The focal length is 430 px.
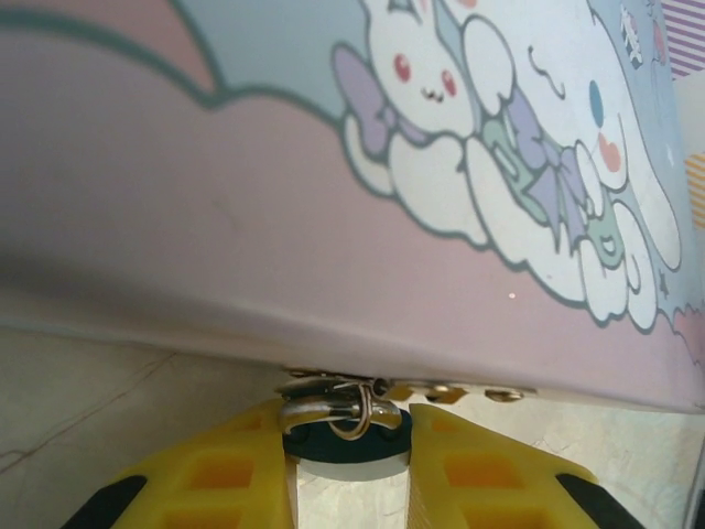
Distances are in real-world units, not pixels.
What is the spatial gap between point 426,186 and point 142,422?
80 millimetres

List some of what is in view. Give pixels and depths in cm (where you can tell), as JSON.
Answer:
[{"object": "small metal hasp", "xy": [441, 391]}, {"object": "tin", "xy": [331, 220], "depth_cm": 3.1}, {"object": "padlock", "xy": [348, 441]}]

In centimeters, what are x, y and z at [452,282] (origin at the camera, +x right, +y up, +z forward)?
(0.9, -0.1, 3.9)

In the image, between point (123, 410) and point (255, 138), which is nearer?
point (255, 138)

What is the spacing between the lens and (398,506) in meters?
0.132

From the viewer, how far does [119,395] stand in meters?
0.086

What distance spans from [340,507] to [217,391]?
0.164ft

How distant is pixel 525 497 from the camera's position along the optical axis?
58mm

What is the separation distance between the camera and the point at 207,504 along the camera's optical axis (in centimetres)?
5.7

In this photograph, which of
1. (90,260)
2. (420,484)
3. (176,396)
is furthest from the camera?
(176,396)

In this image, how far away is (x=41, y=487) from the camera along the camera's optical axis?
7.5 cm

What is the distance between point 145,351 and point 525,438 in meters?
0.166

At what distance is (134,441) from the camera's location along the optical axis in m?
0.086

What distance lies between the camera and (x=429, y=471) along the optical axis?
7.0 cm

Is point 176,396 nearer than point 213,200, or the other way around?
point 213,200

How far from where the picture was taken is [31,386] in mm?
76

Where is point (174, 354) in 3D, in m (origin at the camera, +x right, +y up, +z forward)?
(-0.037, -0.019, 0.094)
